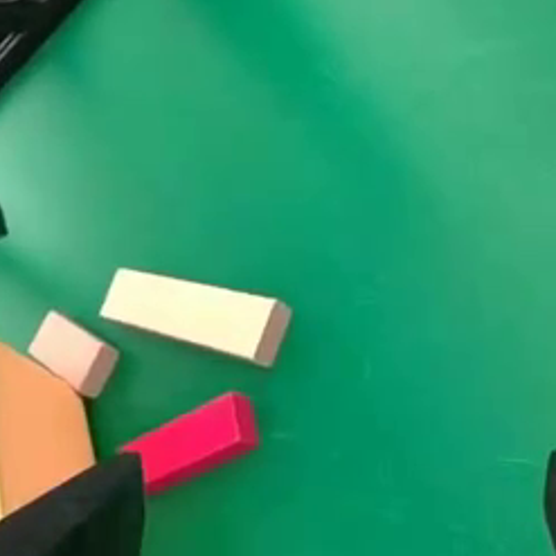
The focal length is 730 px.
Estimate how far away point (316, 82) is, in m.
0.383
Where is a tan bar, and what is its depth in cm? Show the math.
Position in the image: (196, 314)
Endpoints: (187, 342), (204, 284)
Span in pixels = √((204 − 187)² + (342 − 284)²) = 60 px
True span ≈ 3.0 cm
Depth = focal length × true span / span in pixels = 730 × 3.0 / 60 = 36.5 cm
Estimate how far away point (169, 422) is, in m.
0.368
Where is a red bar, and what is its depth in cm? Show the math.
Position in the image: (190, 442)
Endpoints: (181, 415), (208, 469)
Span in pixels = √((208 − 181)² + (469 − 415)²) = 60 px
True span ≈ 2.8 cm
Depth = focal length × true span / span in pixels = 730 × 2.8 / 60 = 34.1 cm
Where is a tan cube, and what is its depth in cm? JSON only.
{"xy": [73, 352], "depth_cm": 40.3}
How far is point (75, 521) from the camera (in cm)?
7.9
